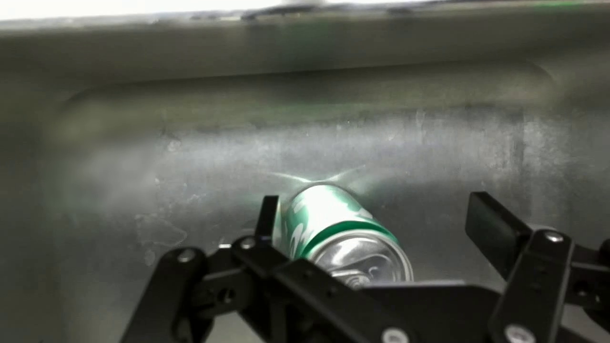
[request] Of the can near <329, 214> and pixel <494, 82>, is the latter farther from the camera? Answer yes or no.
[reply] yes
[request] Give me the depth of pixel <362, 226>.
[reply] 158 mm
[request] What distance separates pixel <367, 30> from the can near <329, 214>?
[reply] 90 mm
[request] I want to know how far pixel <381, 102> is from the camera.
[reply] 251 mm
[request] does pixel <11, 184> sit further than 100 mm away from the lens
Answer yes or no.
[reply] yes
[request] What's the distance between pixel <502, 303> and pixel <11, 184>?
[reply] 241 mm
